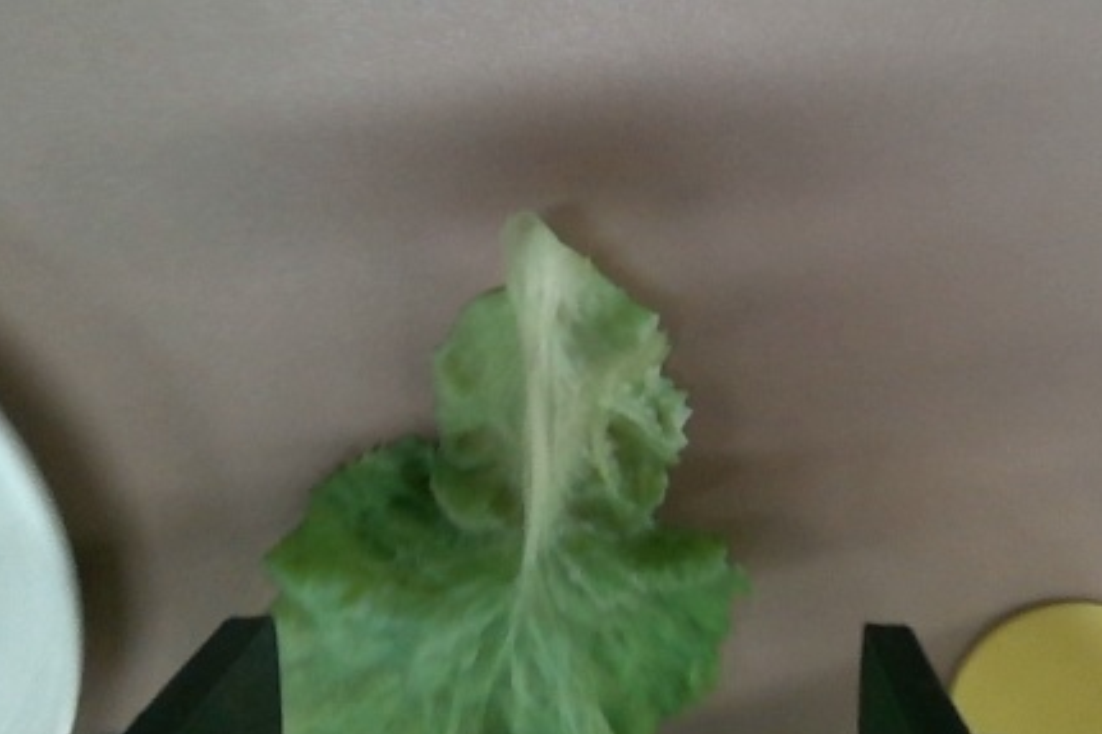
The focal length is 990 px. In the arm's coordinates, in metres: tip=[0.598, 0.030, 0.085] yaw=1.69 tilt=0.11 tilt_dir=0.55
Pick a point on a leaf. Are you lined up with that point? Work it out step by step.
Leaf: at (512, 620)
Spot straight below the gripper: (582, 474)
Offset right in the picture ≈ -0.019 m
Offset up in the picture ≈ -0.038 m
Picture right, in the arm's axes = (cos(yaw), sin(yaw)) = (cos(1.69), sin(1.69)) = (-0.119, 0.993)
Picture up, in the arm's axes = (-sin(yaw), cos(yaw)) = (-0.993, -0.119)
Move = offset right * picture right + offset up * picture up = -0.019 * (-0.119, 0.993) + (-0.038) * (-0.993, -0.119) = (0.040, -0.014) m
Target = tip + move = (0.598, 0.030) + (0.040, -0.014) = (0.638, 0.016) m
Distance to move = sqrt(0.040^2 + (-0.014)^2) = 0.042 m
Lined up (within 0.02 m)? 0.042 >= 0.02, so no
